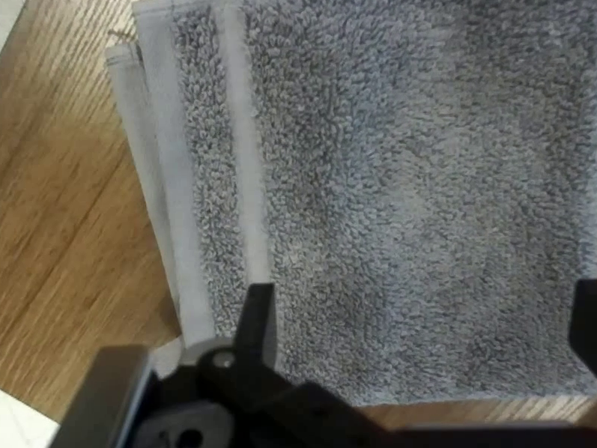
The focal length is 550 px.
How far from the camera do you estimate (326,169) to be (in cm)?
20.6

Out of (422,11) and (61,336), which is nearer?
(422,11)

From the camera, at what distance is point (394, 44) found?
0.191 meters

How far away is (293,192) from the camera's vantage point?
0.213 metres

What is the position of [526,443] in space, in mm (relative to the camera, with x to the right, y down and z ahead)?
(38, 37, 88)

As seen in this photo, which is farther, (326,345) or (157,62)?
(326,345)

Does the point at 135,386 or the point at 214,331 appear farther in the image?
the point at 214,331

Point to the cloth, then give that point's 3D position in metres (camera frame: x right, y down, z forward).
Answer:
(408,173), at (0.041, -0.019, 0.205)

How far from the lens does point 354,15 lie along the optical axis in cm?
18.9

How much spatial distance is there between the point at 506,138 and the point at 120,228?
6.44 inches

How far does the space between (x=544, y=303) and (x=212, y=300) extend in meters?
0.133

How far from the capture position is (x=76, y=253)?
0.820 feet

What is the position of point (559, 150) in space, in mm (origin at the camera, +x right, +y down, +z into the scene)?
(94, -26, 192)

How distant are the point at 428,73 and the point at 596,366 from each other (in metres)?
0.111

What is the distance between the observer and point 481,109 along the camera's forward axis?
195 millimetres

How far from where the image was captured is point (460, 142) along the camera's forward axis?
7.85 inches

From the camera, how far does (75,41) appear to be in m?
0.225

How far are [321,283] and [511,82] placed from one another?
0.103 metres
